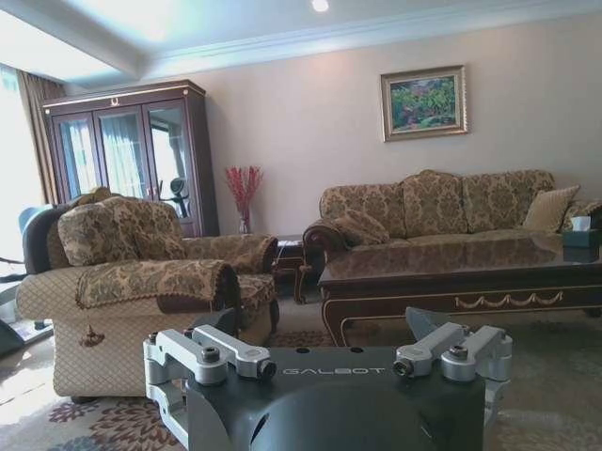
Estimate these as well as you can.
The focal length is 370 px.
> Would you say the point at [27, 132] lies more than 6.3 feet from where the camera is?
yep
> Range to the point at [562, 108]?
11.0 feet
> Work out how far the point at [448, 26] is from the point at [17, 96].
13.5 feet
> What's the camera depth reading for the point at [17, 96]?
11.5 feet
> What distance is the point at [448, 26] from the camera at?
11.2 feet
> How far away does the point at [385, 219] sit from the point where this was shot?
11.0 feet
